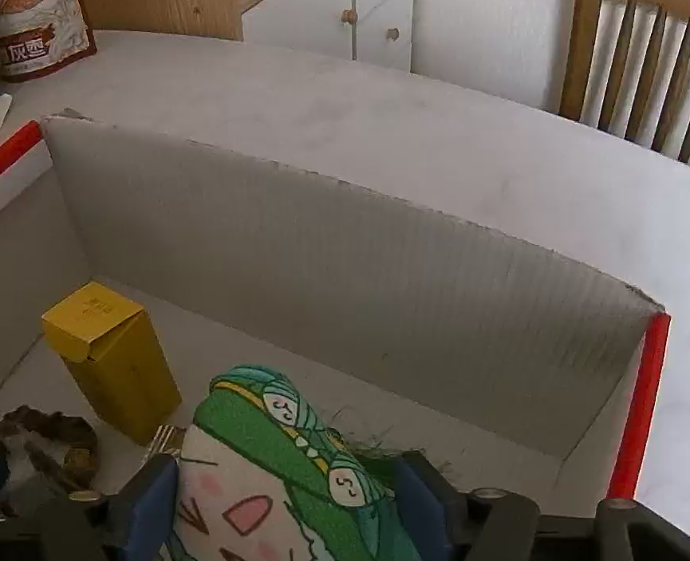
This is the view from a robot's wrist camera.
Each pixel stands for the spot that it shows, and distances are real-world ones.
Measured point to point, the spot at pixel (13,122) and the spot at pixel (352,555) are 490 mm apart.
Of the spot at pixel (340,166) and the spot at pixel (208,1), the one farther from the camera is the spot at pixel (208,1).
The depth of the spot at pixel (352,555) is 113 mm.
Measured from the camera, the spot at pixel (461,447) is 254 mm away.
